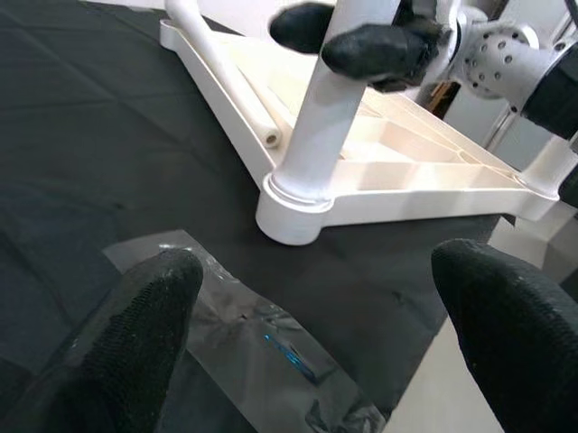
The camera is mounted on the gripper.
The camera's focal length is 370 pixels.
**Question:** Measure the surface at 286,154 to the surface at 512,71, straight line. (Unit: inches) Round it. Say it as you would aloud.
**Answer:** Six inches

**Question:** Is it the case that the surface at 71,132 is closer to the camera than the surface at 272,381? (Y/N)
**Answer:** N

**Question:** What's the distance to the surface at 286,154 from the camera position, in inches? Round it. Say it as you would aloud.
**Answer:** Nine inches

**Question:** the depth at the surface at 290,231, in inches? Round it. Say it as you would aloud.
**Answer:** Ten inches

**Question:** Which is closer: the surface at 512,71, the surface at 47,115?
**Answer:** The surface at 512,71

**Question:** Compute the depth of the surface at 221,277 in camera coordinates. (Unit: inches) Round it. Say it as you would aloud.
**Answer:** Eight inches

